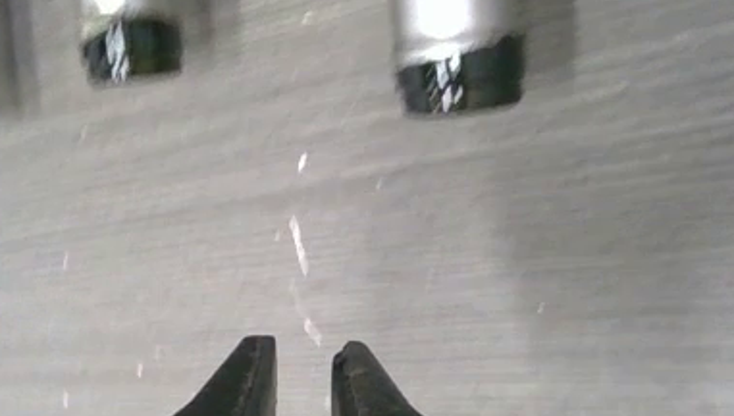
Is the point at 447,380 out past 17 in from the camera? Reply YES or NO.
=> NO.
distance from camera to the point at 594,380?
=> Roughly 8.3 in.
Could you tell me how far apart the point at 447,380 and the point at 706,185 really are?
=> Roughly 3.3 in.
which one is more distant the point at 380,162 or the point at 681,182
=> The point at 380,162.
